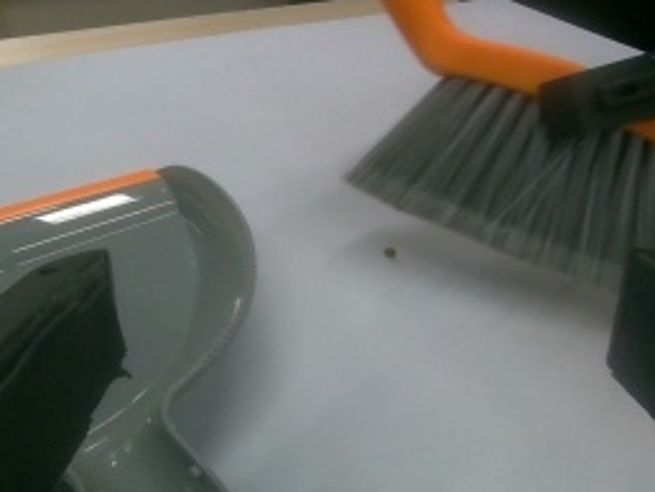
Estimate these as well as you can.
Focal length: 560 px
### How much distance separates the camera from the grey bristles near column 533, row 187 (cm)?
Approximately 22.0 centimeters

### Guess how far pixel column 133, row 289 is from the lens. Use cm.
Approximately 21.7 centimeters

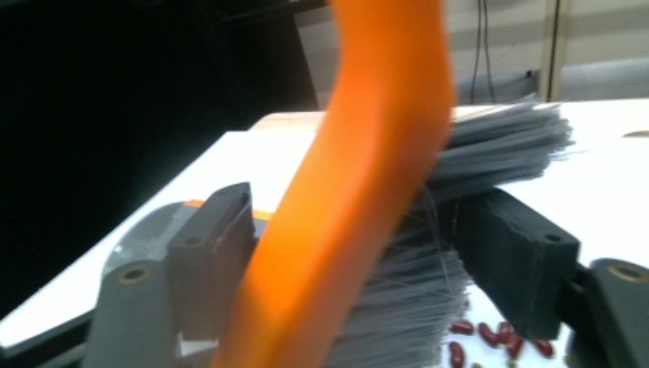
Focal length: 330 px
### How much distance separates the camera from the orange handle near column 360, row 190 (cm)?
Approximately 6.7 centimeters

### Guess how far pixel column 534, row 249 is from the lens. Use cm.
Approximately 6.7 centimeters

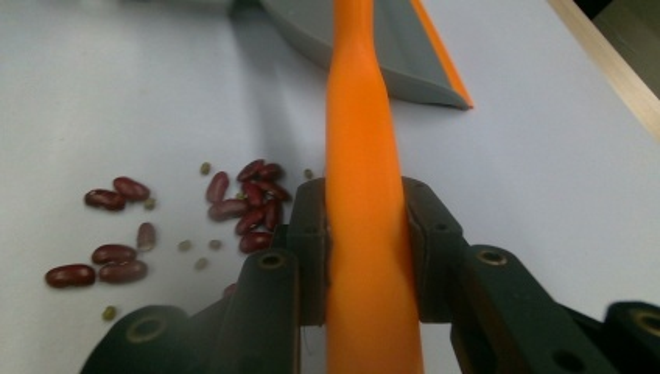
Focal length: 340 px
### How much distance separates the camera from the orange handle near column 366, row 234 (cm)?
Approximately 8.2 centimeters

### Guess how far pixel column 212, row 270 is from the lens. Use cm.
Approximately 13.9 centimeters

